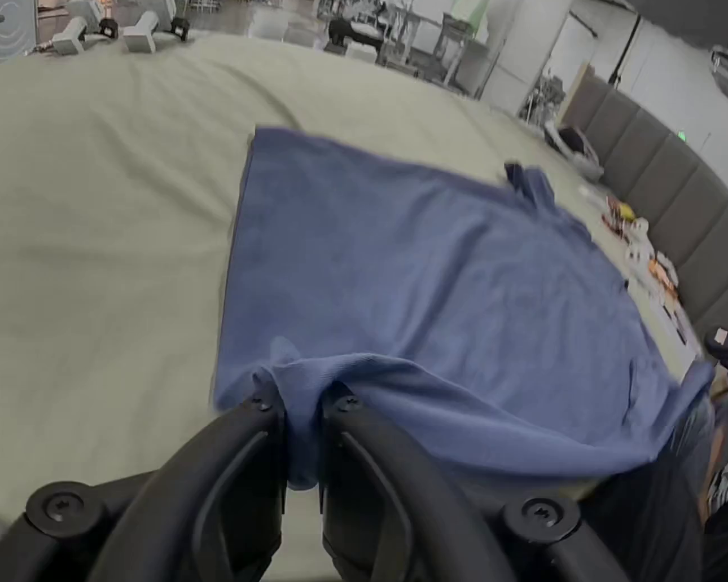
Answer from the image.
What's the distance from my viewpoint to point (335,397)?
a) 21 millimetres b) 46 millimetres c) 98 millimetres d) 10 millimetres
c
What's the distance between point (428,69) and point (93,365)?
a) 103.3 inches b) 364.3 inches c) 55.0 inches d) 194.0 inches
d
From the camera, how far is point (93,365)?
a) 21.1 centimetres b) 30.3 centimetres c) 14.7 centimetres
c
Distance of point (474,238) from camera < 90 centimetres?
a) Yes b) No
a
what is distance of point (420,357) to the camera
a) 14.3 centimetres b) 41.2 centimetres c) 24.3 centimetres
c
